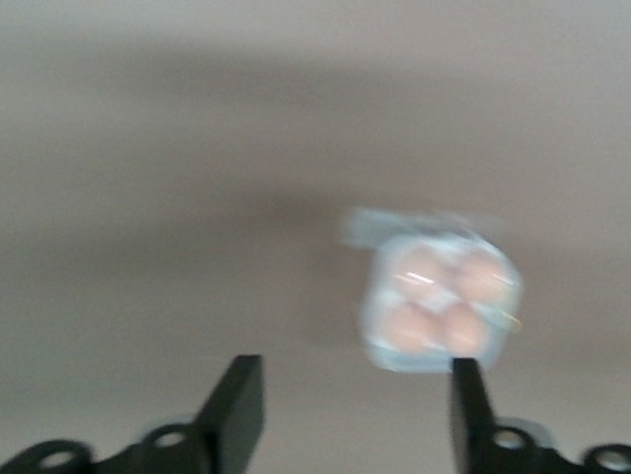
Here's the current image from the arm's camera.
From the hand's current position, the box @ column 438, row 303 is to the right.
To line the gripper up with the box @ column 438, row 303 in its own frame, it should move 0.05 metres to the right and 0.07 metres down.
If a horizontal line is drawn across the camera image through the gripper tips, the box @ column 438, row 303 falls above it.
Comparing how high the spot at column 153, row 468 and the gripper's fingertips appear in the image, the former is lower.
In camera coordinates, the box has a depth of 0.46 metres.
